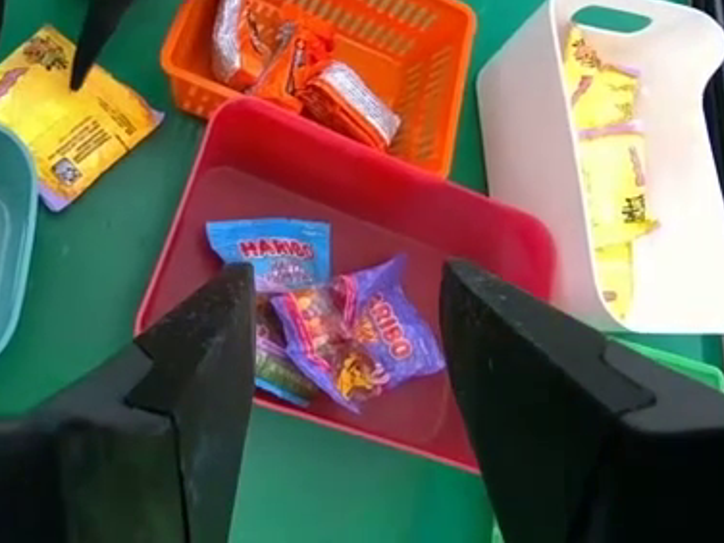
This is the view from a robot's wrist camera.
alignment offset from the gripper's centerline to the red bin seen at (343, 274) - Right by 0.02 metres; down by 0.11 metres.
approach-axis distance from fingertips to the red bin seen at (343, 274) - 0.21 metres.
